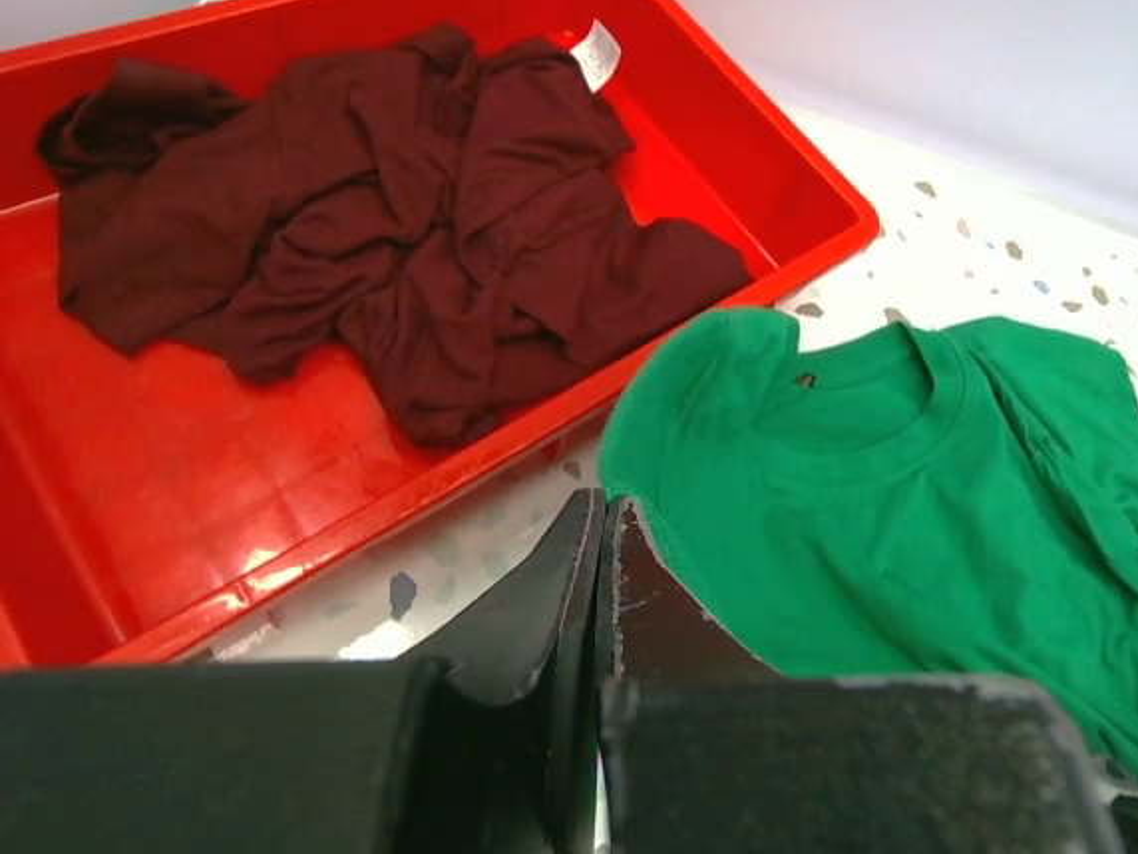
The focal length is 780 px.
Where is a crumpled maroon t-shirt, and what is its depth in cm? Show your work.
Pixel: (400, 237)
Edge pixels: (59, 281), (630, 216)
Size in pixels = sqrt((630 - 59)^2 + (281 - 216)^2) = 575 px
Actual size: about 29.3 cm
Depth = focal length * actual size / size in pixels = 780 * 29.3 / 575 = 39.7 cm
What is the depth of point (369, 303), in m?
0.387
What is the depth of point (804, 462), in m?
0.420
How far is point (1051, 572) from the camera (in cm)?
40.5
